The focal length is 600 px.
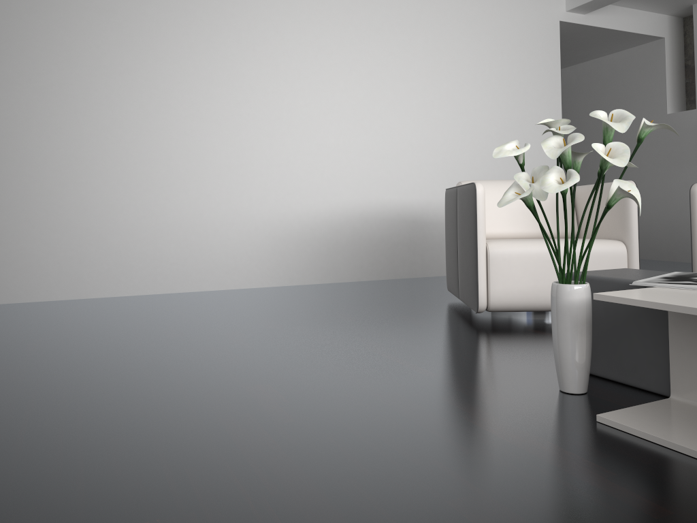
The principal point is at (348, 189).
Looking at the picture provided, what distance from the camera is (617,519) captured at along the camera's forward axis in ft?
3.32

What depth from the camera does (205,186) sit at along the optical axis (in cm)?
411

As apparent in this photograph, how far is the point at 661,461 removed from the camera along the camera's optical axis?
1.24 meters

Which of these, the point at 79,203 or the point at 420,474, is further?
the point at 79,203

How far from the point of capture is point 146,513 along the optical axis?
1048 mm

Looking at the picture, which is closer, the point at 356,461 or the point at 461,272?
the point at 356,461

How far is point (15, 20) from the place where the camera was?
3.67m

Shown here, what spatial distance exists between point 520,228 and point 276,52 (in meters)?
2.17

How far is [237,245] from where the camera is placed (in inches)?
165

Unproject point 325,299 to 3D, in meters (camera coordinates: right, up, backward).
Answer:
(-0.14, -0.66, -3.60)

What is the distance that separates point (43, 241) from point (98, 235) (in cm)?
31

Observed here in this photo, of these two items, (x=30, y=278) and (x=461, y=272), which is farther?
(x=30, y=278)

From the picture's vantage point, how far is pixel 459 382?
72.2 inches

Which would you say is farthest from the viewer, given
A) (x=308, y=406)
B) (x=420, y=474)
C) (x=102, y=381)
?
(x=102, y=381)

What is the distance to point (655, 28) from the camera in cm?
603

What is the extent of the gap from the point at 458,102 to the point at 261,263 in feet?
6.95

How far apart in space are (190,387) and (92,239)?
2317 millimetres

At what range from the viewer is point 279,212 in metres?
4.32

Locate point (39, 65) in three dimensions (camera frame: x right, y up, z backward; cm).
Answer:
(-192, 77, -371)

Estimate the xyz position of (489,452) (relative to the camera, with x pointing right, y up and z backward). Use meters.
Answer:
(0.31, -0.57, -1.30)

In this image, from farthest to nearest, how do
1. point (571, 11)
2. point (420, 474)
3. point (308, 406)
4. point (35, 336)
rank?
point (571, 11) > point (35, 336) > point (308, 406) > point (420, 474)

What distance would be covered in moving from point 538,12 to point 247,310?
385 centimetres

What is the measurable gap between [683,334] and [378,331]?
132 centimetres
